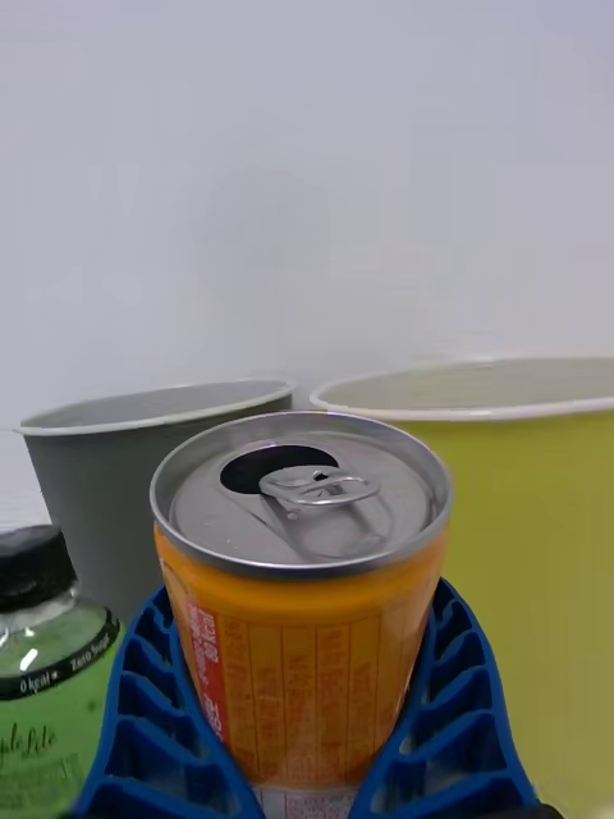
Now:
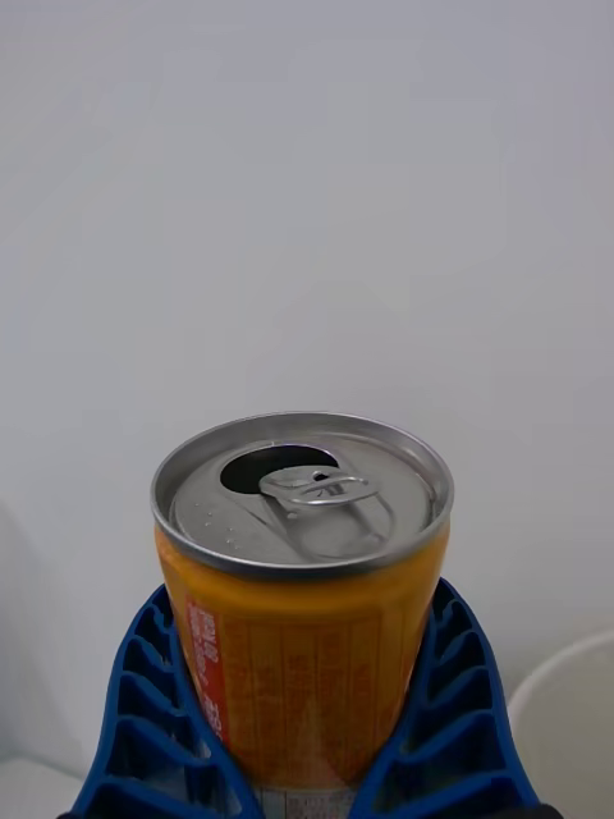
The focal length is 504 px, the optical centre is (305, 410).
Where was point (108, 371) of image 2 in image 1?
[35, 152]
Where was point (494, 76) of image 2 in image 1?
out of view
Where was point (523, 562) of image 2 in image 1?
[365, 323]
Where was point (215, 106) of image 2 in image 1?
out of view
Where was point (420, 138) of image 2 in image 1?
out of view
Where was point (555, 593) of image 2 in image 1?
[383, 347]
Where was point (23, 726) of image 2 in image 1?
out of view
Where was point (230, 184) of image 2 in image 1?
out of view
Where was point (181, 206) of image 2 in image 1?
out of view
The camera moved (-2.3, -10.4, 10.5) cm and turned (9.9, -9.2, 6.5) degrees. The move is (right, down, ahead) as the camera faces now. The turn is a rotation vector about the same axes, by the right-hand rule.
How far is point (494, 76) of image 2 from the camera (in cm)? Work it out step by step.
In image 1: out of view, so can't triangulate
Depth by eye ≈ 28.2 cm
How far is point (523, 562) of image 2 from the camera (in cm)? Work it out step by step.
In image 1: (365, 323)
Lens distortion: small
Without the rotation = (365, 323) rotated by (-9.9, 9.2, -6.5) degrees = (442, 399)
Parallax in y = 399 - 562 = -163 px
Pixels from centre = 399 - 410 = -11 px
Depth = (focal length · move down - pixels from centre · move ahead) / parallax = (504 · (-10.4) - (-11) · 10.5) / (-163) = (-5241.6 - (-115.5)) / (-163) = -5126.1 / (-163) = 31.4 cm
